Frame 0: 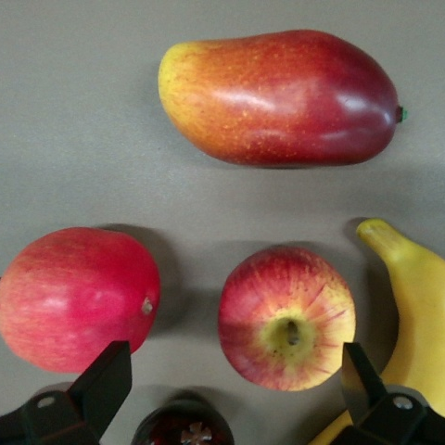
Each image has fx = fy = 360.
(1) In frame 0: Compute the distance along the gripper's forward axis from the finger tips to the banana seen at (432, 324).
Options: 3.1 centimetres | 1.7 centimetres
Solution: 3.1 centimetres
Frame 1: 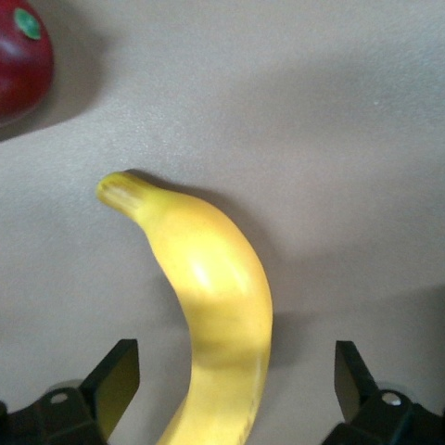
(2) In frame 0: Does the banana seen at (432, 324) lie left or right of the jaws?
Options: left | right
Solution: right
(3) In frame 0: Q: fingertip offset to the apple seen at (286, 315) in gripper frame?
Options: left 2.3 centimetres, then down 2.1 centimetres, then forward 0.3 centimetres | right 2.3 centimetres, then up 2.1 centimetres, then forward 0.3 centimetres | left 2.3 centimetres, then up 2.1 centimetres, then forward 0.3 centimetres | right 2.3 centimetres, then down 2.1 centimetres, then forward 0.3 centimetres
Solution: right 2.3 centimetres, then up 2.1 centimetres, then forward 0.3 centimetres
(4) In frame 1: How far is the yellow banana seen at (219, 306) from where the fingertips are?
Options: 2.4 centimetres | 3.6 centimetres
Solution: 3.6 centimetres
